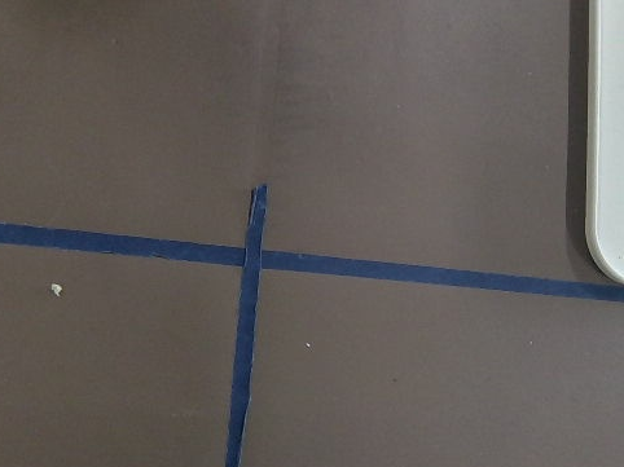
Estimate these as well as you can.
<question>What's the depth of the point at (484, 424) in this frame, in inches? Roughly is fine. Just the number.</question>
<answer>13</answer>
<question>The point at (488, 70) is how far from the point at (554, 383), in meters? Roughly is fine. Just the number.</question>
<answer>0.19</answer>
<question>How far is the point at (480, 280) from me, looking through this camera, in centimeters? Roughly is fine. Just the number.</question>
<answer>35</answer>
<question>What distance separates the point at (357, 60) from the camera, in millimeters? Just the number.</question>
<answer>345</answer>
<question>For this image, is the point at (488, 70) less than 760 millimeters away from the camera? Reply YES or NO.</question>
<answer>YES</answer>
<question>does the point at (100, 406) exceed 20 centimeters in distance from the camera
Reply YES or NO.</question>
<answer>YES</answer>
